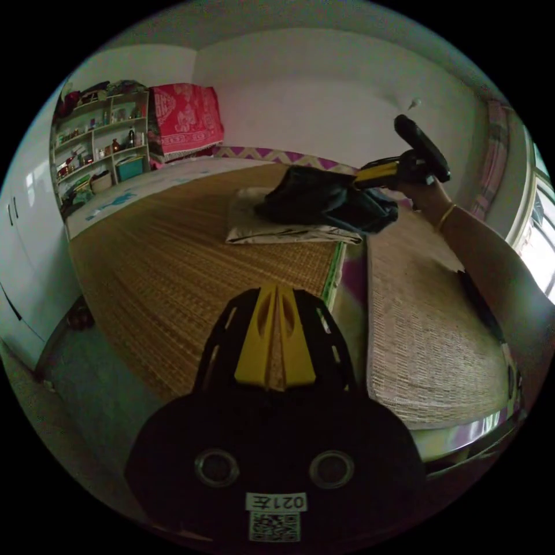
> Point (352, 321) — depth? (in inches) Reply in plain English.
The distance between the lens and point (352, 321) is 12.4 inches.
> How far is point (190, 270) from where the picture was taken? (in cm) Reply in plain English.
From the viewpoint of this photo, point (190, 270) is 34.1 centimeters away.
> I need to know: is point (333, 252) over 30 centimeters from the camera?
Yes.
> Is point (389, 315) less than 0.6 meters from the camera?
Yes.
